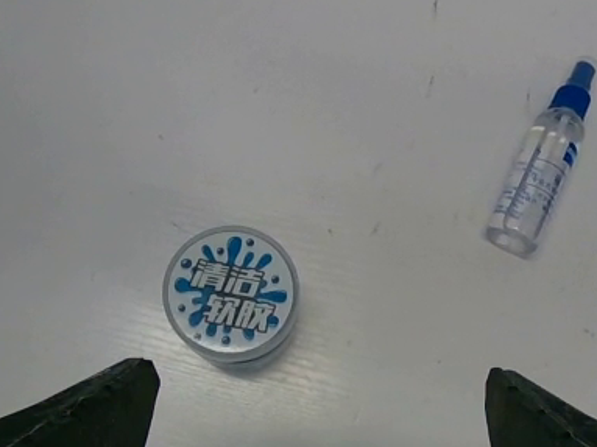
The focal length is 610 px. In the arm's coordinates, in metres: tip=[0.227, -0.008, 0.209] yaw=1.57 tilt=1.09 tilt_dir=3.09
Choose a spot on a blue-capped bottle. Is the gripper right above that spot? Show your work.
Blue-capped bottle: at (547, 156)
Where the gripper would land: (294, 411)
Error right in the image ≈ 0.143 m
Error up in the image ≈ 0.147 m
Image right, in the arm's axes = (cos(yaw), sin(yaw)) = (cos(1.57), sin(1.57)) = (0.001, 1.000)
Image up, in the arm's axes = (-sin(yaw), cos(yaw)) = (-1.000, 0.001)
Move = error right * image right + error up * image up = 0.143 * (0.001, 1.000) + 0.147 * (-1.000, 0.001) = (-0.147, 0.143) m
Goal = tip + move = (0.227, -0.008) + (-0.147, 0.143) = (0.080, 0.135) m
Distance to move = sqrt((-0.147)^2 + 0.143^2) = 0.205 m
Lined up (within 0.02 m)? 0.205 >= 0.02, so no
